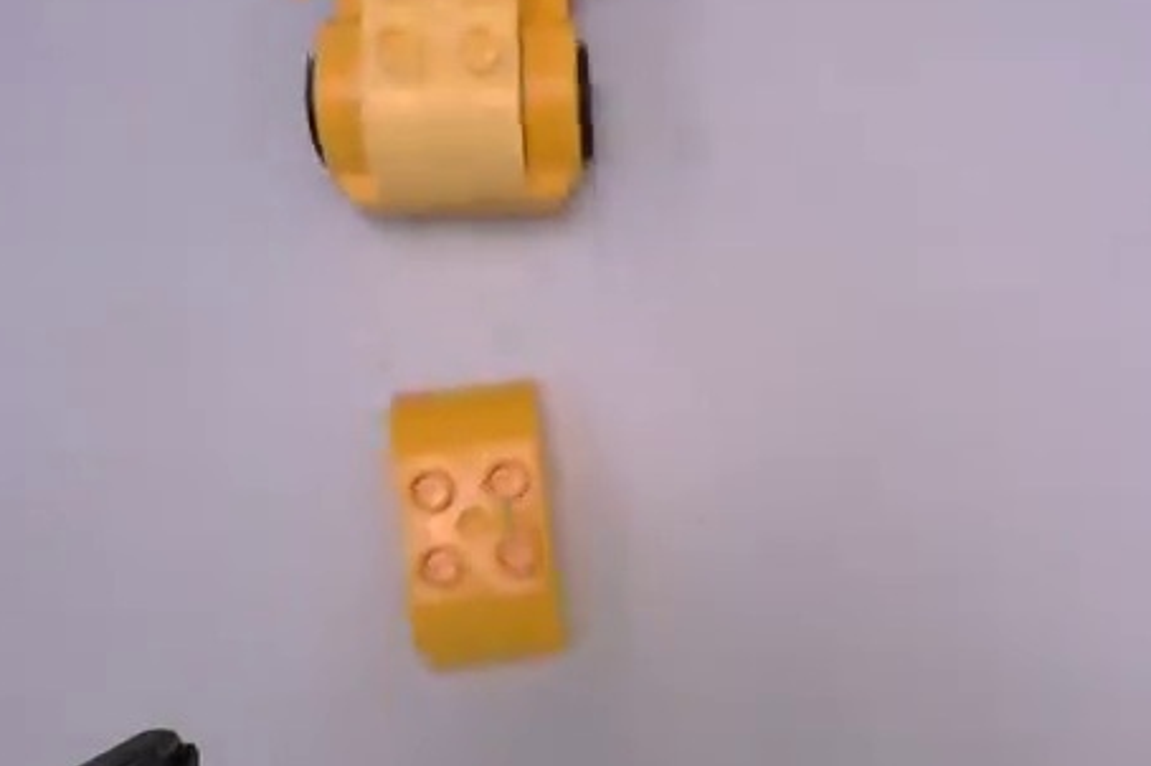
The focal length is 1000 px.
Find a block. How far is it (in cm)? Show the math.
Pixel: (477, 523)
Opposite edges: (460, 390), (492, 659)
Span in the image = √((492 − 460)² + (659 − 390)²) = 271 px
Real span ≈ 5.9 cm
Depth = focal length × real span ÷ span in the image = 1000 × 5.9 ÷ 271 = 21.8 cm
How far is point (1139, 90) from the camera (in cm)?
25.2
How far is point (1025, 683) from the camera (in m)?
0.23
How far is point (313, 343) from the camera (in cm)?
23.1
